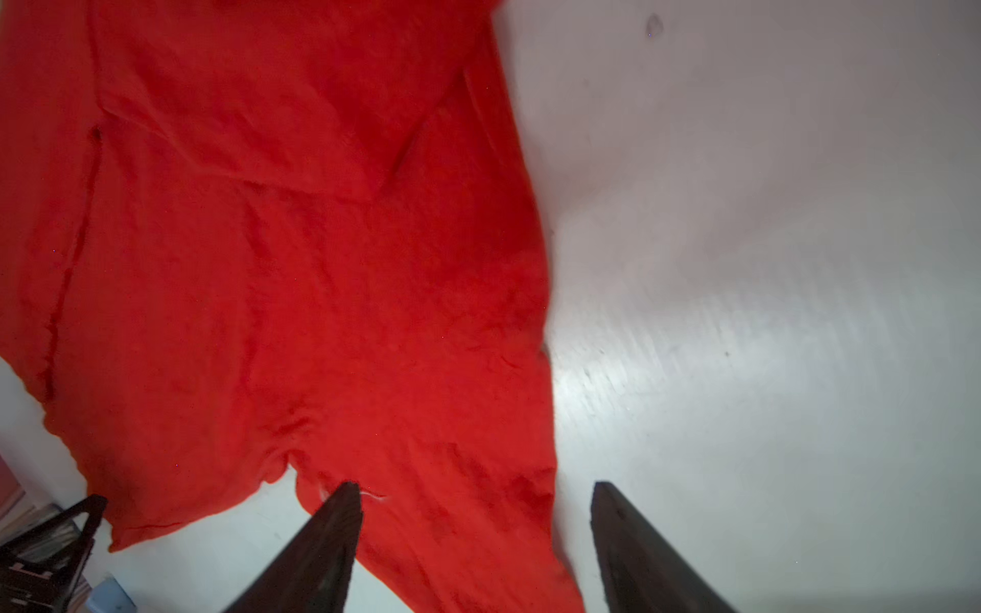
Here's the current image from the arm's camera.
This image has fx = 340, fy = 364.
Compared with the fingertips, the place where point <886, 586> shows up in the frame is lower.
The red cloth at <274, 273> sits 0.17 metres from the gripper's fingertips.
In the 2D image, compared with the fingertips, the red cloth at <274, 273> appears higher.
